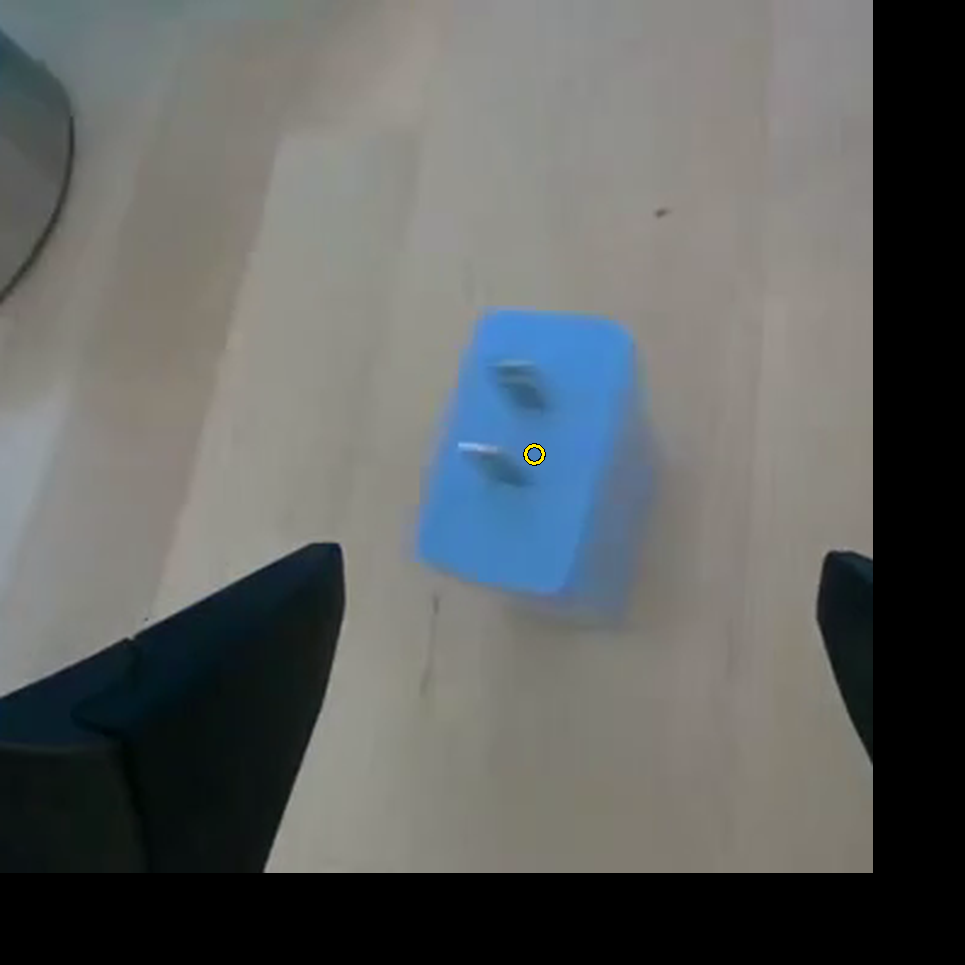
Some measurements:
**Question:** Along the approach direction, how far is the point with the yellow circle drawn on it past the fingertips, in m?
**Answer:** Around 0.018 m

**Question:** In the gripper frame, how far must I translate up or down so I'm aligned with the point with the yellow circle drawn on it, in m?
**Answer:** 0.012 m up

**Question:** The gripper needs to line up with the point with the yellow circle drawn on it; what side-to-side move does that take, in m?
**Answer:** 0.005 m to the left

